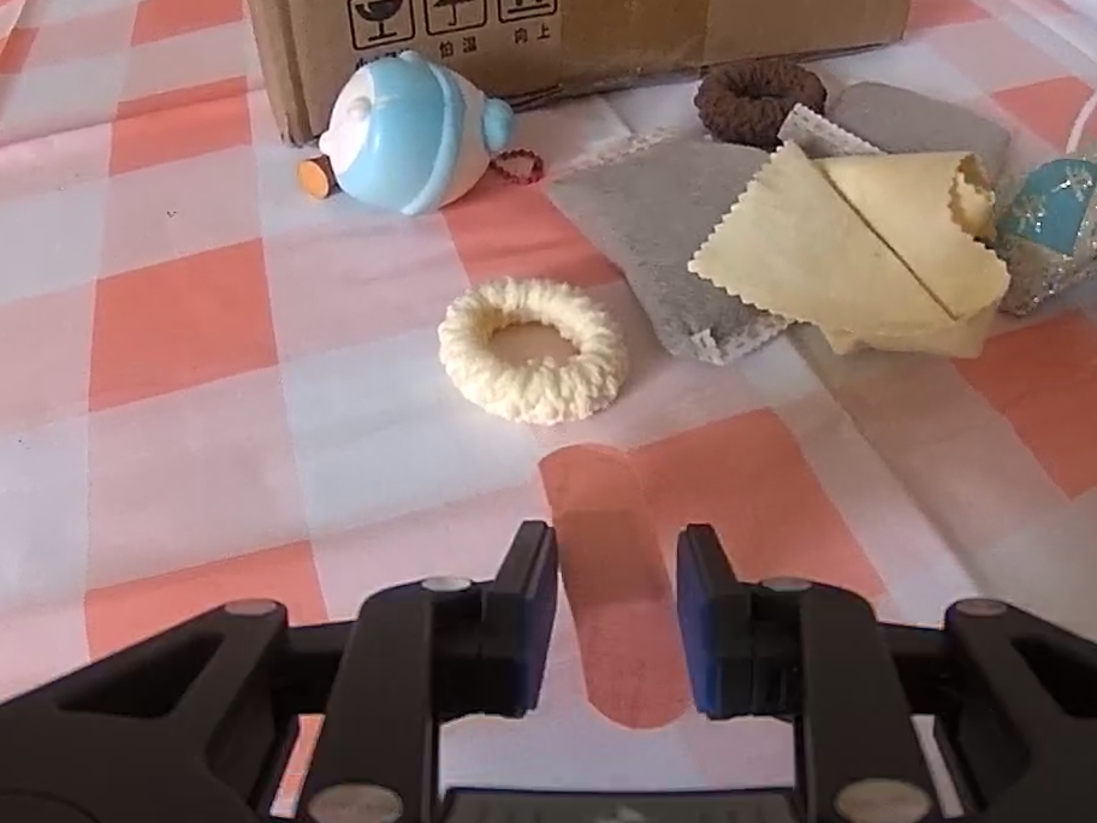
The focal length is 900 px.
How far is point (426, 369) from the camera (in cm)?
22.3
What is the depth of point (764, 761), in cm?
15.3
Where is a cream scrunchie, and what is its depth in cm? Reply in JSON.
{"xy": [539, 389], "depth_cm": 20.6}
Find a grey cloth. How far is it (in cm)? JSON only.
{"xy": [645, 205], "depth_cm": 24.8}
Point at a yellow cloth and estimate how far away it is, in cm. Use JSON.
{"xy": [866, 248], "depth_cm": 21.9}
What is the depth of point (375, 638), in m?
0.09
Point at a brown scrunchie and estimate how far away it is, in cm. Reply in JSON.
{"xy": [746, 101], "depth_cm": 29.8}
